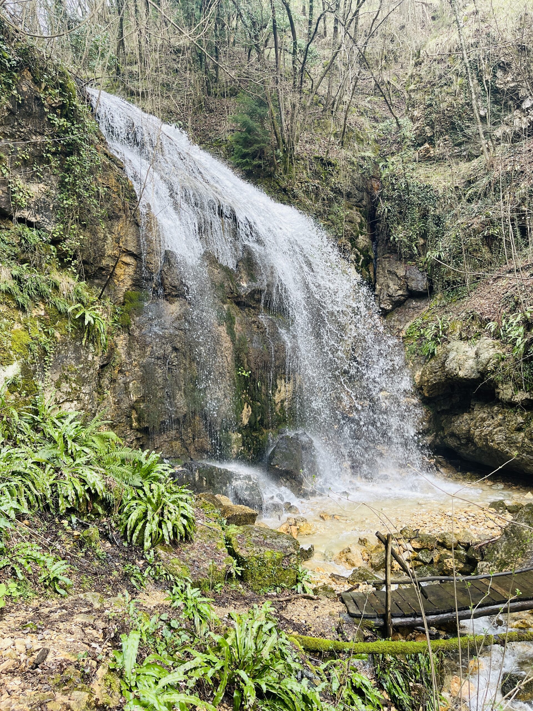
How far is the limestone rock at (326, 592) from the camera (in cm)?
476.2
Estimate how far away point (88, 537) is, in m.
3.87
